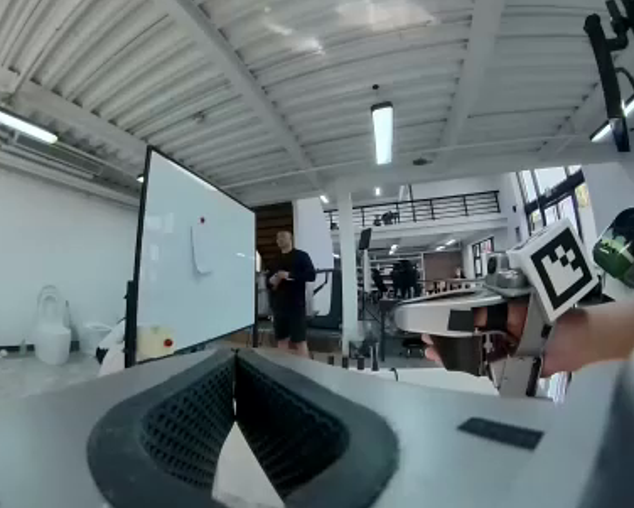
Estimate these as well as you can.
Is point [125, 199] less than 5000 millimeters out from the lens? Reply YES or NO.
YES
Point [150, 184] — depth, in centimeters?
It's about 84.7 centimeters away.
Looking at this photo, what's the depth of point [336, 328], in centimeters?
Depth: 456.6 centimeters.
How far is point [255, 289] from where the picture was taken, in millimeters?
1967 millimeters, roughly.
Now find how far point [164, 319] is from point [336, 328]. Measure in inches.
Around 153.8 inches, point to point.
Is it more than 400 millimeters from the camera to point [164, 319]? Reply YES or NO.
YES
